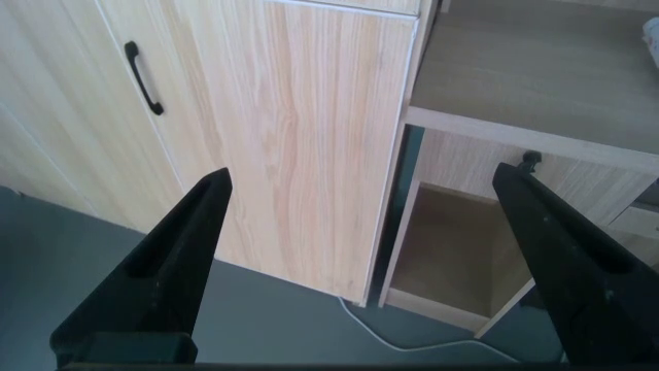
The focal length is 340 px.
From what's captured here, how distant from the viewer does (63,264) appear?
115.7cm

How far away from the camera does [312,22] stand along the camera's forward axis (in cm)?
40.1

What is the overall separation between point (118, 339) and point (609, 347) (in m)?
0.104

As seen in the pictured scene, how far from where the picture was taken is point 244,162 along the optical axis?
2.097 ft

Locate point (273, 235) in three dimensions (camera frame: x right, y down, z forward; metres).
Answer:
(-0.136, 0.103, 0.816)

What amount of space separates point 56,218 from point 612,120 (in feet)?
5.458

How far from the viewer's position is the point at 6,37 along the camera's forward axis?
0.597m

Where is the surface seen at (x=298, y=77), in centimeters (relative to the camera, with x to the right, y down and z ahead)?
(-4.3, -16.1, 46.4)

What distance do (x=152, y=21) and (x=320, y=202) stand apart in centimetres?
40.1

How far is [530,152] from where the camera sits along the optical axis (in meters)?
0.452

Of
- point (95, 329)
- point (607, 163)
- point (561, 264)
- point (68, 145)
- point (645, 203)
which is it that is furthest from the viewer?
point (68, 145)

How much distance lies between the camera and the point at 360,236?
2.315 feet

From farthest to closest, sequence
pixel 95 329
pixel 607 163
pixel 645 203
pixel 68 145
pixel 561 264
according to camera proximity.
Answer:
pixel 68 145 → pixel 645 203 → pixel 607 163 → pixel 561 264 → pixel 95 329

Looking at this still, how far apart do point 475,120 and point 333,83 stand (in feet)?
0.634

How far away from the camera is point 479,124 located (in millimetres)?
434

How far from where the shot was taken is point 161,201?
2.903ft

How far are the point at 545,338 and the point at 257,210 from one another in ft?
2.875

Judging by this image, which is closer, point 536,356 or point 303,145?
point 303,145

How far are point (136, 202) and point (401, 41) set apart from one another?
87.1 centimetres

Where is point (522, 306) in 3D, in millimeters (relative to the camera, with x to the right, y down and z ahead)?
(578, 338, 994)

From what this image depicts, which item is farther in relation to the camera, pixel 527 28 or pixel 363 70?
pixel 527 28

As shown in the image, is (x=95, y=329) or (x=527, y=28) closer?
(x=95, y=329)

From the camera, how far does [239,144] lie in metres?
0.609
